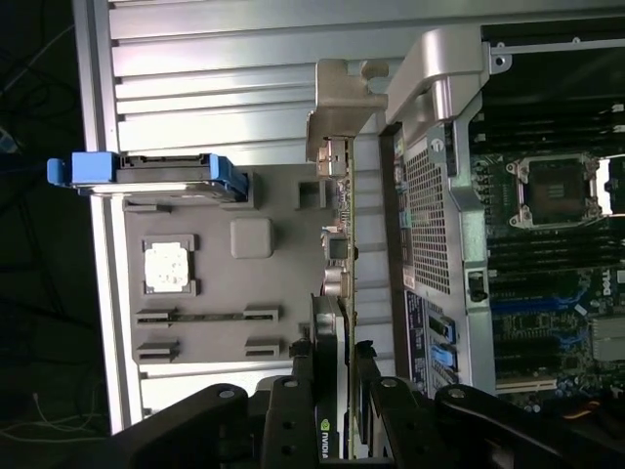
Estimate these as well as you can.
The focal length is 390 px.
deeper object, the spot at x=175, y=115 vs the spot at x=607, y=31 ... The spot at x=175, y=115
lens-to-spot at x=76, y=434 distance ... 126 centimetres
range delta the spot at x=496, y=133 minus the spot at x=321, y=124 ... 25 centimetres
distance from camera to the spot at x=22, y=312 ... 124 centimetres
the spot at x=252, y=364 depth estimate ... 42 centimetres
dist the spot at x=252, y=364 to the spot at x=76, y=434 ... 122 centimetres
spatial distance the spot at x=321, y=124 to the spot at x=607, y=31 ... 24 centimetres
